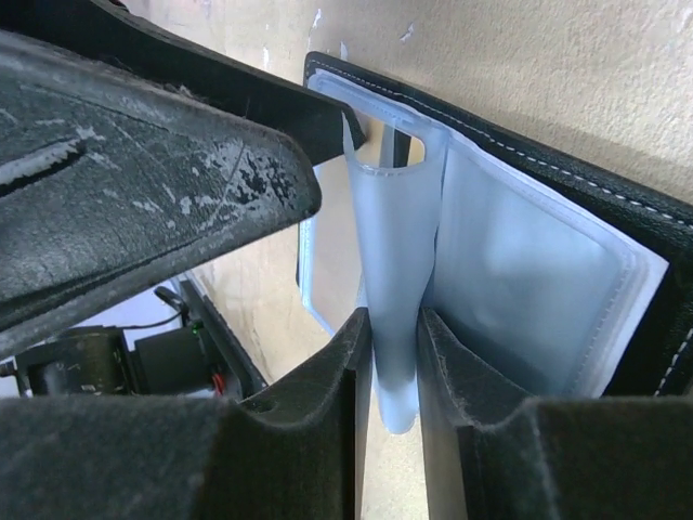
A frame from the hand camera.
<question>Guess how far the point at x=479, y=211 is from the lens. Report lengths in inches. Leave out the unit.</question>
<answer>4.3</answer>
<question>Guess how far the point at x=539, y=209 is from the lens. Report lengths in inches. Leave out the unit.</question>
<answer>3.7</answer>
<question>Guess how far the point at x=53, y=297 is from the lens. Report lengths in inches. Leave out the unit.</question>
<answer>3.3</answer>
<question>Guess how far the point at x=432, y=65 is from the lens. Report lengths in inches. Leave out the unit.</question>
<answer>4.9</answer>
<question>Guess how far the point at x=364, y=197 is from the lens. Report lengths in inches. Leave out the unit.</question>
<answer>4.4</answer>
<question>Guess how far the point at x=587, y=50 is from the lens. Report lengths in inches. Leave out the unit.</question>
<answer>3.4</answer>
